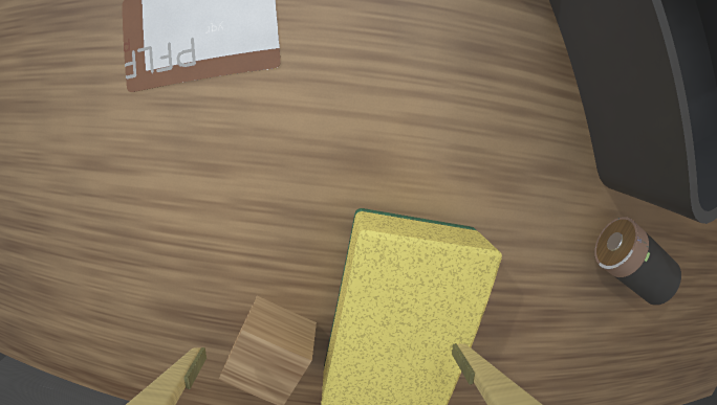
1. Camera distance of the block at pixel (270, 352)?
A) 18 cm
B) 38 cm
A
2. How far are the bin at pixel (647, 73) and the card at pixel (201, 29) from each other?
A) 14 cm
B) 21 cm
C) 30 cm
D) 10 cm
B
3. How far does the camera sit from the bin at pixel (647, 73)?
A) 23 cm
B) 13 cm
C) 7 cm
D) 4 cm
B
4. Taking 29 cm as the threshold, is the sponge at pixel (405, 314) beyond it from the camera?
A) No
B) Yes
A
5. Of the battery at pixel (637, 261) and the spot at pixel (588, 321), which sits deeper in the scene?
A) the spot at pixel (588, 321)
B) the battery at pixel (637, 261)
A
